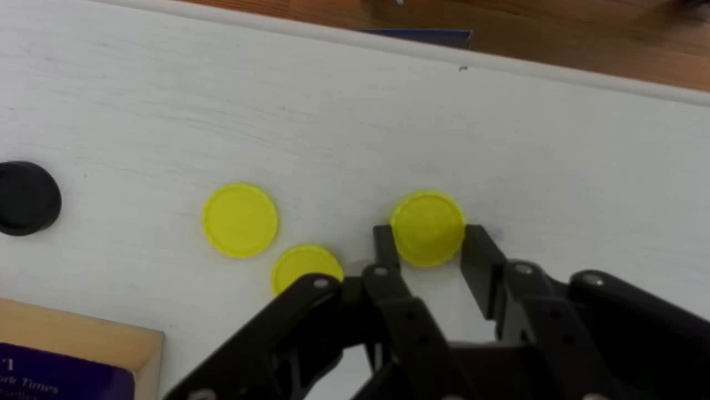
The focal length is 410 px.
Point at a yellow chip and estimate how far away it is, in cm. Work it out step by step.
Location: (427, 223)
Opposite edges: (419, 191), (440, 265)
Size in the image = sqrt((440 - 419)**2 + (265 - 191)**2) = 77 px
Physical size ~ 3.3 cm
Distance from the camera = focal length * physical size / size in the image = 410 * 3.3 / 77 = 17.6 cm
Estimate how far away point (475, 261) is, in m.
0.15
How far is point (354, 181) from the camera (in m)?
0.17
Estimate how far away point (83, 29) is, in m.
0.16
